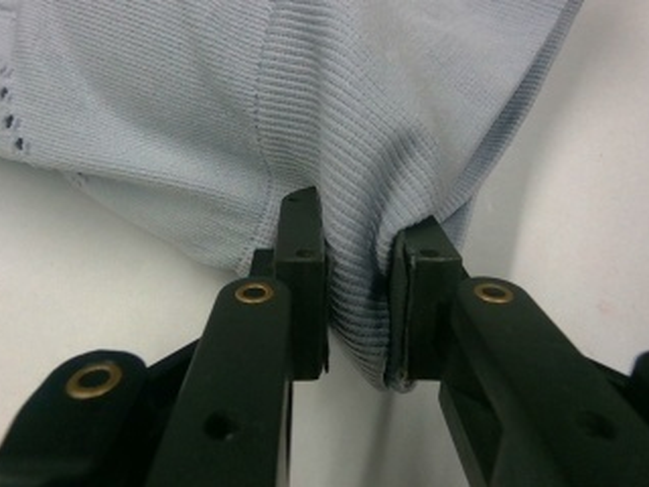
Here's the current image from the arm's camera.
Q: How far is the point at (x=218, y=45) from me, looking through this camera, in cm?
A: That's 9.9 cm.
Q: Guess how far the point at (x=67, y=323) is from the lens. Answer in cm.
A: 12.1 cm, roughly.
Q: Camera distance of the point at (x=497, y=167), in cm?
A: 12.6 cm from the camera.
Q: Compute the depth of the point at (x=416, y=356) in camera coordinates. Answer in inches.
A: The depth is 3.3 in.
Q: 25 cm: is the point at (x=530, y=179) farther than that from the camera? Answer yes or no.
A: no
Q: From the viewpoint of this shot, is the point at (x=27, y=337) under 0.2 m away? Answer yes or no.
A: yes
